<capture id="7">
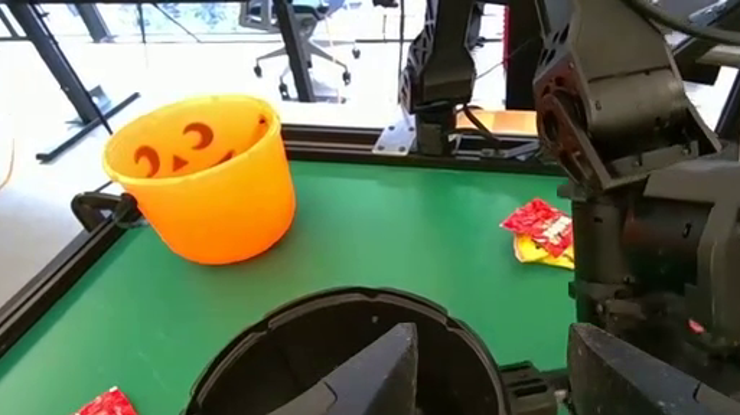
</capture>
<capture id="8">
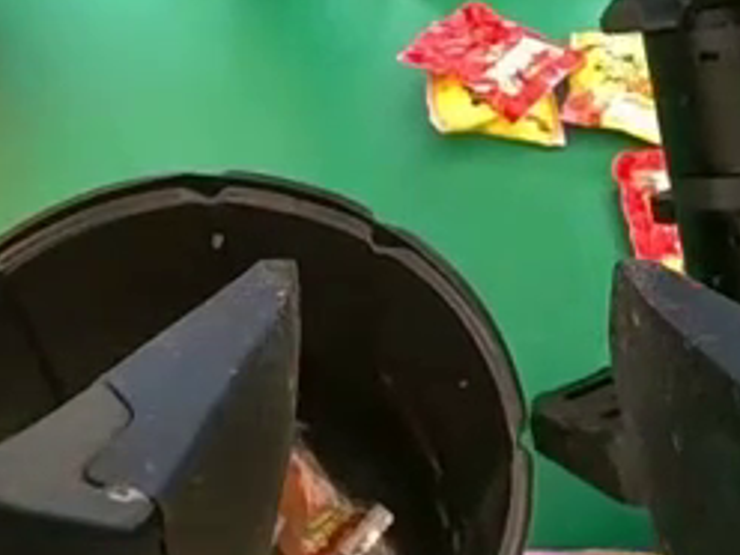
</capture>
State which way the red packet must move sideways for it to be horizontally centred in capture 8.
Left
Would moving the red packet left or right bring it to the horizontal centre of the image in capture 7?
Left
